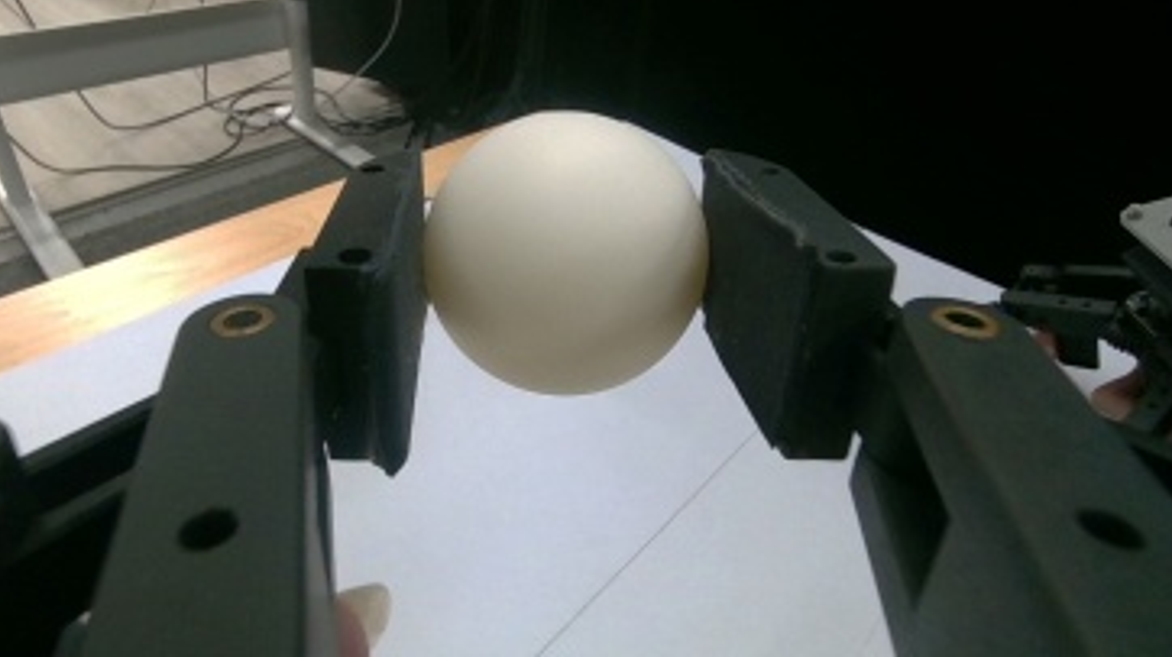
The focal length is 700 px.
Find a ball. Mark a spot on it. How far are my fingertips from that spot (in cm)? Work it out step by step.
Where the fingertips would meet: at (548, 237), depth ≈ 10.8 cm
Ball: at (564, 250), depth ≈ 10.3 cm
Forward = object depth − fingertip depth = 10.3 − 10.8 = -0.5 cm
Right of the fingertips ≈ 0.2 cm
Down from the fingertips ≈ 0.2 cm
Straight-line distance = √(forward² + right² + down²) = √((-0.5)² + 0.2² + 0.2²) = 0.6 cm
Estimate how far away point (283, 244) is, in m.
0.534
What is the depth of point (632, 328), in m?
0.106
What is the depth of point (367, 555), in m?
0.307
